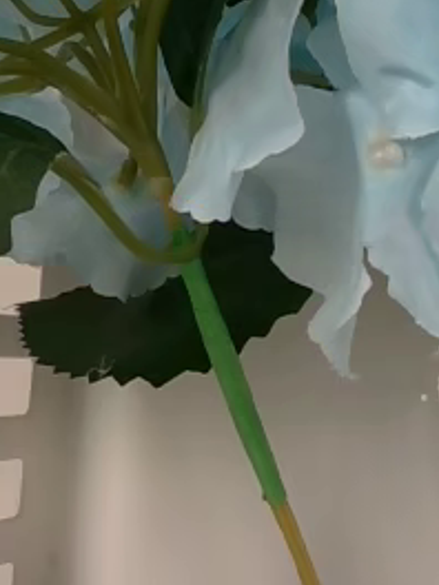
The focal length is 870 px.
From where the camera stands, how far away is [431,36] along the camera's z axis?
10.1 centimetres

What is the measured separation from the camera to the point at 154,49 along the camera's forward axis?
5.46 inches

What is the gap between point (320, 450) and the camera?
209mm

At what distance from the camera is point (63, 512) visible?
0.236m

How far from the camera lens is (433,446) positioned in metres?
0.198

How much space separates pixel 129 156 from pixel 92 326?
46mm

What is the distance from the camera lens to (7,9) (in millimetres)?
139

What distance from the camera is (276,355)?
0.215 meters

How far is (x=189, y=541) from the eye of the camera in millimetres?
222

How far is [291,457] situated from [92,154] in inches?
3.83

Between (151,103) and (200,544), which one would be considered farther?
(200,544)

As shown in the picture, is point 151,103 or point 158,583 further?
point 158,583

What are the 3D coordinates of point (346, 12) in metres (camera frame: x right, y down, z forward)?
(0.016, -0.034, 0.103)

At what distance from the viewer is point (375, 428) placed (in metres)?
0.203

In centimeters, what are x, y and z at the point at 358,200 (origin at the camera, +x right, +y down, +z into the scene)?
(1.8, -1.2, 11.3)

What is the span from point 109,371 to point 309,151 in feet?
0.215

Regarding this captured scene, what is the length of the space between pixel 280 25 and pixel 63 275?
0.135 metres

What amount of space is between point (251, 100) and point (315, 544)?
0.122 meters

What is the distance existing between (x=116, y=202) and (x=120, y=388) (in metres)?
0.095

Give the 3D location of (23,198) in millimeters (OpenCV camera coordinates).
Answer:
(-24, -12, 107)
